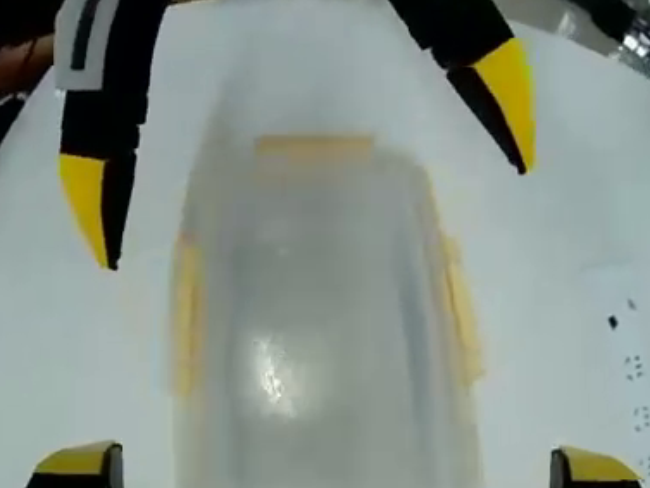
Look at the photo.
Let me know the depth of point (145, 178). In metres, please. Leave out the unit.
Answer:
0.254
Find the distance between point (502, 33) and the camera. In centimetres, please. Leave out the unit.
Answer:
9.1
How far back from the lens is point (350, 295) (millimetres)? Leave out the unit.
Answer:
216
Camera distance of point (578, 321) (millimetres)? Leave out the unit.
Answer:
215
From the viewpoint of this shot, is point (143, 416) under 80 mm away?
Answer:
No.
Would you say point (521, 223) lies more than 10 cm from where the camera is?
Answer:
Yes.
